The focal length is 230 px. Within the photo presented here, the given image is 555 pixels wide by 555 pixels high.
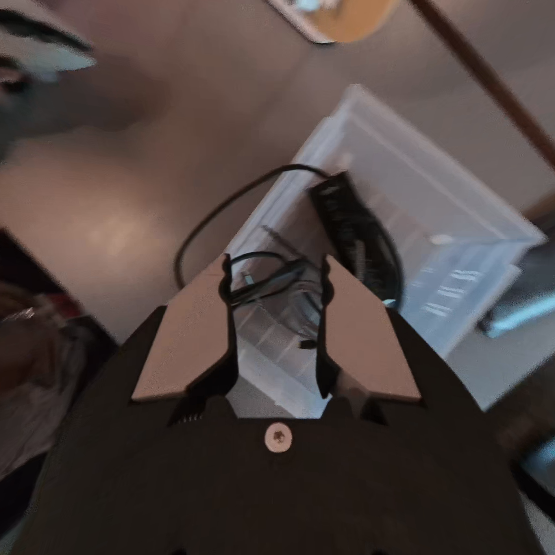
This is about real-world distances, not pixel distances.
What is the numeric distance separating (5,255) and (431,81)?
2.580 ft

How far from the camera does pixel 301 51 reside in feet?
0.96

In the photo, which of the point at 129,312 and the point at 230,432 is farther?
the point at 129,312

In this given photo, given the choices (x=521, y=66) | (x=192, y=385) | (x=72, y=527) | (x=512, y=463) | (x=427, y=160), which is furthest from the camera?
(x=512, y=463)

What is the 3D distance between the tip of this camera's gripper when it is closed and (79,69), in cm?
38.4

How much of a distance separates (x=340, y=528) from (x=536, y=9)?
545 mm

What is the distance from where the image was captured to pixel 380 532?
0.125 feet

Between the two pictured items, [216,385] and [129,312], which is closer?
[216,385]

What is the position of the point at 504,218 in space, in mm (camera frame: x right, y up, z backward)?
(203, 53, -208)

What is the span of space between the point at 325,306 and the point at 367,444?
63mm

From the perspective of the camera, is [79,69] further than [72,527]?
Yes

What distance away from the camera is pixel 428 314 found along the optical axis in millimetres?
251

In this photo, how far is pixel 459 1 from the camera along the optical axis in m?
0.29

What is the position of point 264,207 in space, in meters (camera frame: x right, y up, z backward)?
(-0.012, 0.062, -0.206)

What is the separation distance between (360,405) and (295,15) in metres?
0.42

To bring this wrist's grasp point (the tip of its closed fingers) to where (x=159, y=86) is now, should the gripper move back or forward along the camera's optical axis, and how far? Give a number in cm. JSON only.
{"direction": "forward", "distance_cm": 14.5}

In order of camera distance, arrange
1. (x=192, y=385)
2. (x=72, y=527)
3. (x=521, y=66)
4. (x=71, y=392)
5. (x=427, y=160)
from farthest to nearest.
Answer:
(x=71, y=392)
(x=521, y=66)
(x=427, y=160)
(x=192, y=385)
(x=72, y=527)

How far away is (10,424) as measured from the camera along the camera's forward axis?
32.8 centimetres

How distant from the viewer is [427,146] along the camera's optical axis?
0.20 metres

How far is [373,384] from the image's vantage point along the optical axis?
0.07m

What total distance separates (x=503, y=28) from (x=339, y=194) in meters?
0.29

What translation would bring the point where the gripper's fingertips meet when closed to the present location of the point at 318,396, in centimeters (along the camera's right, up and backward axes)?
(5.7, -17.6, -16.6)

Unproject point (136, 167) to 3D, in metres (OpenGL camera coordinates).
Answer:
(-0.185, 0.144, -0.305)

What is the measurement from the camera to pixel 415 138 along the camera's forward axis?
0.20 m

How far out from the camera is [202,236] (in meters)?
0.31

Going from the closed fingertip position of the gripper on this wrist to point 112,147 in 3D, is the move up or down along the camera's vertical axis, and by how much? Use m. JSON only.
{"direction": "up", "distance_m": 0.155}

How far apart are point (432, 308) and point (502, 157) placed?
0.23 meters
